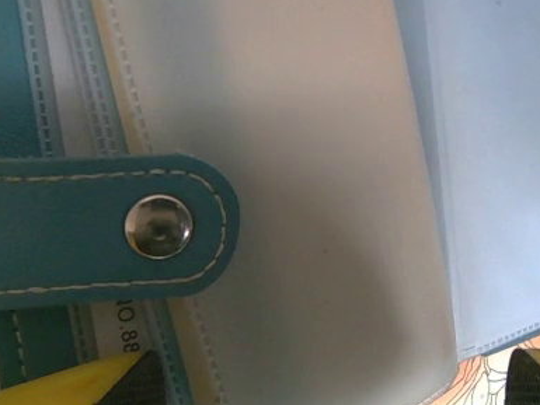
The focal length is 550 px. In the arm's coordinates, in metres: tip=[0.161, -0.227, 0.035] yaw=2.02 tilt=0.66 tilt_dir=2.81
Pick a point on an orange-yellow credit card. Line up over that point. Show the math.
Orange-yellow credit card: at (129, 112)
Going straight down, the gripper lands at: (321, 365)
Error right in the image ≈ -0.032 m
Error up in the image ≈ 0.045 m
Image right, in the arm's axes = (cos(yaw), sin(yaw)) = (cos(2.02), sin(2.02)) = (-0.434, 0.901)
Image up, in the arm's axes = (-sin(yaw), cos(yaw)) = (-0.901, -0.434)
Move = error right * image right + error up * image up = -0.032 * (-0.434, 0.901) + 0.045 * (-0.901, -0.434) = (-0.027, -0.048) m
New position = tip + move = (0.161, -0.227) + (-0.027, -0.048) = (0.134, -0.275) m
Length of the move = sqrt((-0.027)^2 + (-0.048)^2) = 0.055 m
Lined up before the move (within 0.02 m)? 0.055 >= 0.02, so no
